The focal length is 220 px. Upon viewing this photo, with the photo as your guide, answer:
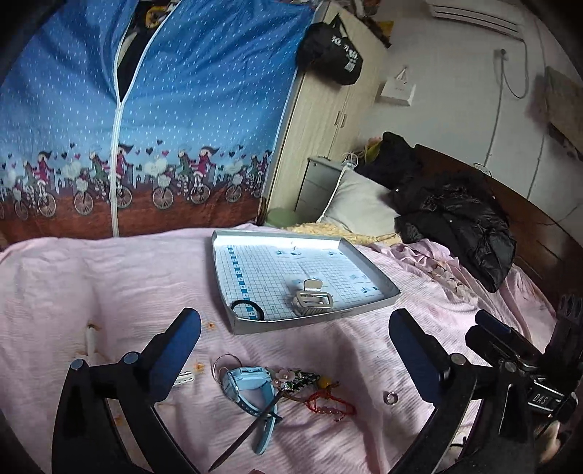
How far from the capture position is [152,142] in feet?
2.182

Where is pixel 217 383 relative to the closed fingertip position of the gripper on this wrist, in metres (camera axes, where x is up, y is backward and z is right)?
(-0.130, -0.090, -0.090)

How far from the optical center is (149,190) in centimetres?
75.9

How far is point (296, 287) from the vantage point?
41.4cm

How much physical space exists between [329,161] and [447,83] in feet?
3.509

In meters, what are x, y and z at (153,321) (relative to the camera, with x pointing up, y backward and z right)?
(-0.104, -0.254, -0.192)

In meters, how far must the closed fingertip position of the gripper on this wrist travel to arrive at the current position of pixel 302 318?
0.193

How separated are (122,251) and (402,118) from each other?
66.41 inches

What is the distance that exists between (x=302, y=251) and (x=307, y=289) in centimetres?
19.1

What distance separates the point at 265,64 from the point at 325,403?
1.148 metres

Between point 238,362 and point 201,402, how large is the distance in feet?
0.252

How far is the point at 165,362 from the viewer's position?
6.7 cm

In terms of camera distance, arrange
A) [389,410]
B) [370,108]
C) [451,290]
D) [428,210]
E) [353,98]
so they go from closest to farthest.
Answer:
[389,410] < [451,290] < [428,210] < [353,98] < [370,108]

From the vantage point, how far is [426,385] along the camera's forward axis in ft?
0.202

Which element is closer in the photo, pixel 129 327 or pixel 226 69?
pixel 129 327

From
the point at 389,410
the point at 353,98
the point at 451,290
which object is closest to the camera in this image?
the point at 389,410

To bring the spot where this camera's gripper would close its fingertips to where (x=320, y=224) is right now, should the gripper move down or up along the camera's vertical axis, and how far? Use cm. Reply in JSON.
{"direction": "up", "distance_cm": 11.6}

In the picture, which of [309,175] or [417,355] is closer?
[417,355]

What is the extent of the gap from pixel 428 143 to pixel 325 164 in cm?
72.4

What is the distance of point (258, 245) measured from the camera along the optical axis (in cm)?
51.4

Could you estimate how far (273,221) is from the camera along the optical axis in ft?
3.751

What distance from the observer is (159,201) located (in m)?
0.814

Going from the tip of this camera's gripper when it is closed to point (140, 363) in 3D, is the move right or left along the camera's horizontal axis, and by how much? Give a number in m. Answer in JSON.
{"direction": "left", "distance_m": 0.054}

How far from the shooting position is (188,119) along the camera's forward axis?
70.6 centimetres

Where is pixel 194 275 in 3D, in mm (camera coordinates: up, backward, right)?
(-51, -358, -171)

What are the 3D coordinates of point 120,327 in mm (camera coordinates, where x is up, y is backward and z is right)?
(-109, -218, -230)

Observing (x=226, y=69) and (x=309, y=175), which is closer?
(x=226, y=69)
